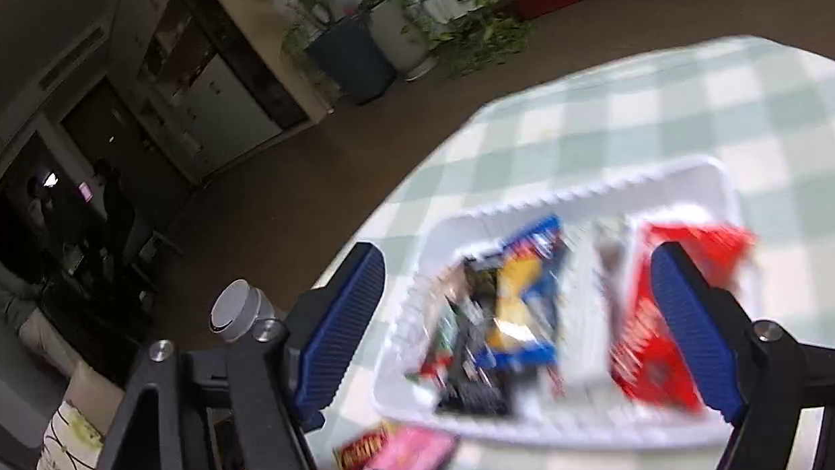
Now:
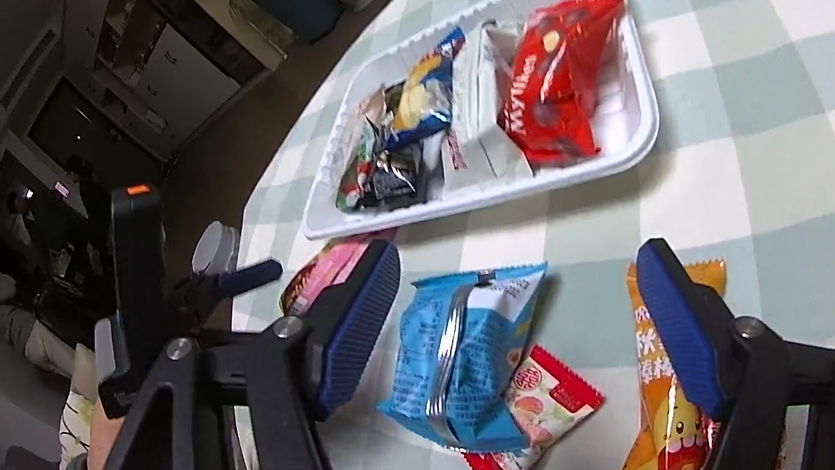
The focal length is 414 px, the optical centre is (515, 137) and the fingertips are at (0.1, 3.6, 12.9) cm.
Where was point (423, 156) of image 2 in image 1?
[515, 370]
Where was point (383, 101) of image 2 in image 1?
[464, 279]
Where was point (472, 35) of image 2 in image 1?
[579, 247]
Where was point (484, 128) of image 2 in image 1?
[594, 376]
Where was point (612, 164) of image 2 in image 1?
[714, 433]
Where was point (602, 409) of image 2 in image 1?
out of view
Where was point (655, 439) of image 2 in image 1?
out of view
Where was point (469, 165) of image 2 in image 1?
[568, 398]
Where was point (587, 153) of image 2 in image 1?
[692, 412]
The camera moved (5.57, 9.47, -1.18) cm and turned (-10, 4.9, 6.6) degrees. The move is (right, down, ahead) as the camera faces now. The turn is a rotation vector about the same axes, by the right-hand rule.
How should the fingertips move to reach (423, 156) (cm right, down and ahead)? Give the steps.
In image 1: (515, 370)
Lens distortion: too large to triangulate
Estimated depth ≈ 27.5 cm
Right of the camera = (x - centre x) · depth / focal length = (423 - 515) · 27.5 / 414 = -6.1 cm
Down from the camera = (y - centre y) · depth / focal length = (156 - 137) · 27.5 / 414 = 1.3 cm
Offset = (right, down, depth) - fingertips = (-6.1, 1.3, 27.5) - (0.1, 3.6, 12.9) = (-6.2, -2.3, 14.6) cm
Between the fingers? no
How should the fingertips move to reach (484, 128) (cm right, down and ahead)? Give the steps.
In image 1: (594, 376)
Lens distortion: too large to triangulate
Estimated depth ≈ 23.5 cm
Right of the camera = (x - centre x) · depth / focal length = (484 - 515) · 23.5 / 414 = -1.8 cm
Down from the camera = (y - centre y) · depth / focal length = (128 - 137) · 23.5 / 414 = -0.5 cm
Offset = (right, down, depth) - fingertips = (-1.8, -0.5, 23.5) - (0.1, 3.6, 12.9) = (-1.9, -4.1, 10.6) cm
Between the fingers? no
